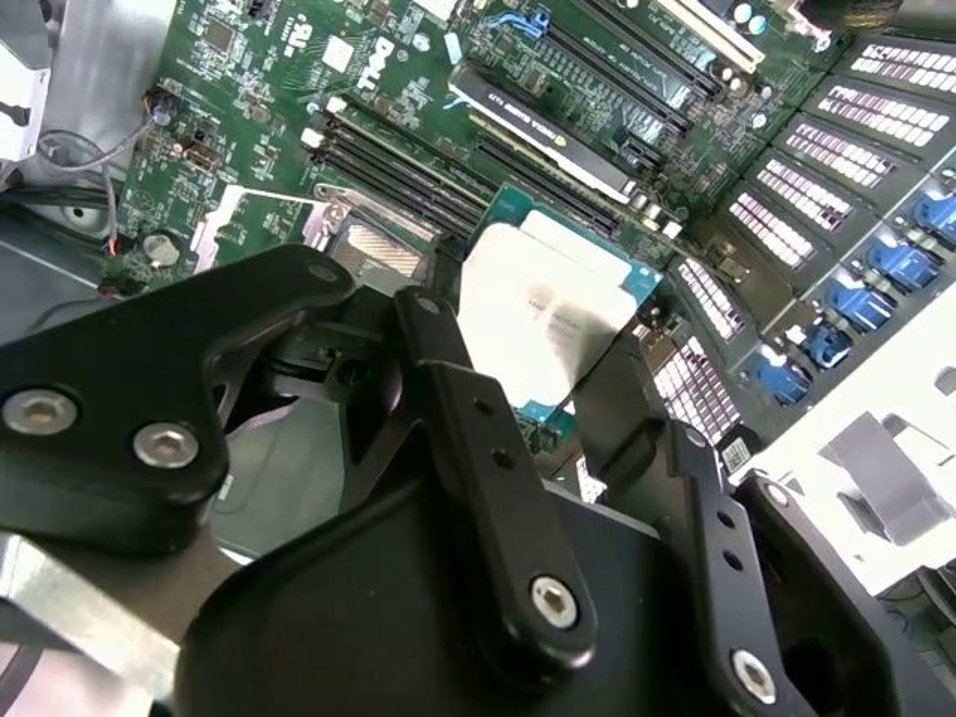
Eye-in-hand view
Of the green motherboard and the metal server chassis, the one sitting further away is the green motherboard.
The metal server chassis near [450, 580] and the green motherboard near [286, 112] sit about 11.5 inches from each other.
